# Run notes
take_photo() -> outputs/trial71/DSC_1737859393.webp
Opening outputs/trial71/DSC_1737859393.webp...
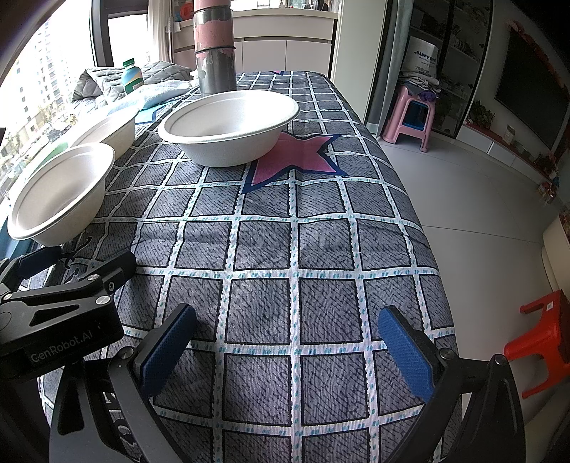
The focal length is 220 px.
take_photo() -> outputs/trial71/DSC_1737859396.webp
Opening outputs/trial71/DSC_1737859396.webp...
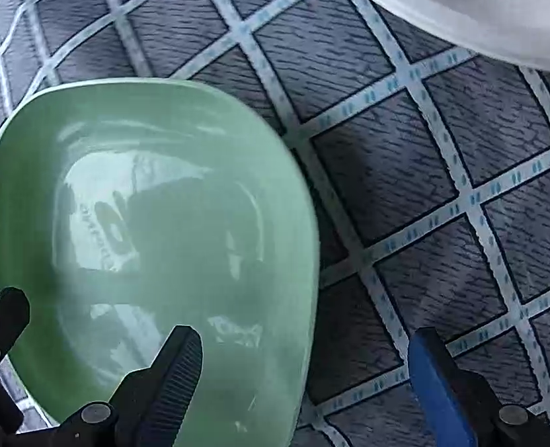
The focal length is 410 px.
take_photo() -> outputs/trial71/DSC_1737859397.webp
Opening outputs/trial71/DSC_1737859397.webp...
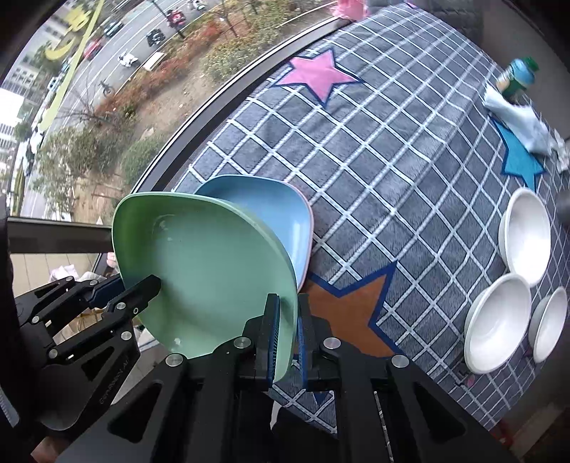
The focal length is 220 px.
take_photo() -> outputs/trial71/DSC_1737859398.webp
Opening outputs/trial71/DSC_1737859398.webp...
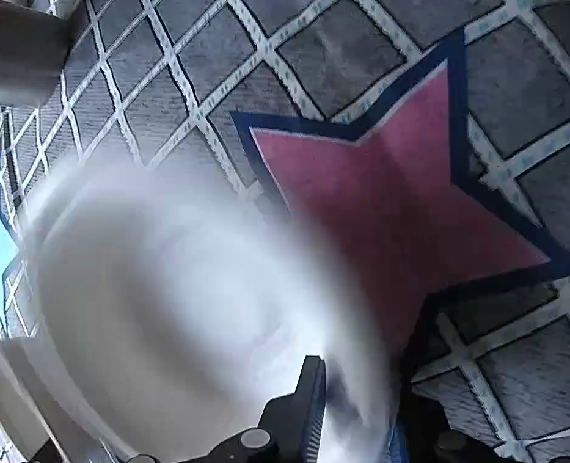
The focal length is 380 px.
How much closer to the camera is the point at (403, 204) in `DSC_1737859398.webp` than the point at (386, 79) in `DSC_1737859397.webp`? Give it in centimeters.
11.3
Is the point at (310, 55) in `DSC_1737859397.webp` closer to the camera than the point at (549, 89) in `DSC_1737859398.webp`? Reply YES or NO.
NO.
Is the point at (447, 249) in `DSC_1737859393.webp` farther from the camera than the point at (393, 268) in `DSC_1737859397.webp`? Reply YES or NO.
YES.
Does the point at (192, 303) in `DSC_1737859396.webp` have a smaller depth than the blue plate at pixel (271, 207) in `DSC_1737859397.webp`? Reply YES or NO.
YES.
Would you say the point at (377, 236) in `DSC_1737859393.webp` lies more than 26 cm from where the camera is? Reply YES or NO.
NO.
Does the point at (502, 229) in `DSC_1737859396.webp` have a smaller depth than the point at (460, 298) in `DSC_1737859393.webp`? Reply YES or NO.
YES.
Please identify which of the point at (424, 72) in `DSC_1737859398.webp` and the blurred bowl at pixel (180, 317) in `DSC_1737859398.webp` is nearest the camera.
point at (424, 72) in `DSC_1737859398.webp`
